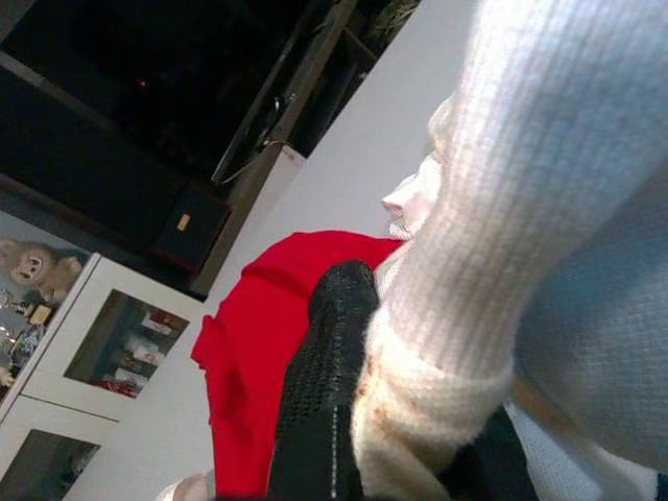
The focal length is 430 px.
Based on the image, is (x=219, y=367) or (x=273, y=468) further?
(x=219, y=367)

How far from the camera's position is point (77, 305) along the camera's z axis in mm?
1023

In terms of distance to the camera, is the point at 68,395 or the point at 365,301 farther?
the point at 68,395

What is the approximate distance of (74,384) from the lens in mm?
1002

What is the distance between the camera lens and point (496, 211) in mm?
51

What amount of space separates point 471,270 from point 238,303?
49.2 centimetres

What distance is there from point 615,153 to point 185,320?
1.234 metres

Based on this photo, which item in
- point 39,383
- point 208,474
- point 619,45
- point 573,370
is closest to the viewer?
point 619,45

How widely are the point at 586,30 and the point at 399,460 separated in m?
0.057

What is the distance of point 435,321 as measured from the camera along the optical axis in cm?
5.6

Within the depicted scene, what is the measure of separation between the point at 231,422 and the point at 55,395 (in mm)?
792

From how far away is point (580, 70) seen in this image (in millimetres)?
47

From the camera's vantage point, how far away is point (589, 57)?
0.153ft

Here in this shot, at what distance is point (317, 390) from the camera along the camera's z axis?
6.2 centimetres

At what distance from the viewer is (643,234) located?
5.9cm

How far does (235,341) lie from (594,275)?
1.491 ft

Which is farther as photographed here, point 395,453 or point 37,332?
point 37,332

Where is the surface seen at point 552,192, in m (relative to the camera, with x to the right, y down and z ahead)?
(0.025, -0.007, 0.049)

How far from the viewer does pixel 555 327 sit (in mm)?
67

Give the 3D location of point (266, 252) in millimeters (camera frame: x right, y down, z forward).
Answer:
(-92, 0, 562)

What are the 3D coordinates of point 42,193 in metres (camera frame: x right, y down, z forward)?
(-0.712, -0.142, 1.023)

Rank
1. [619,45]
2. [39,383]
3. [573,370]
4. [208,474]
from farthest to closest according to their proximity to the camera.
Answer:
[39,383]
[208,474]
[573,370]
[619,45]
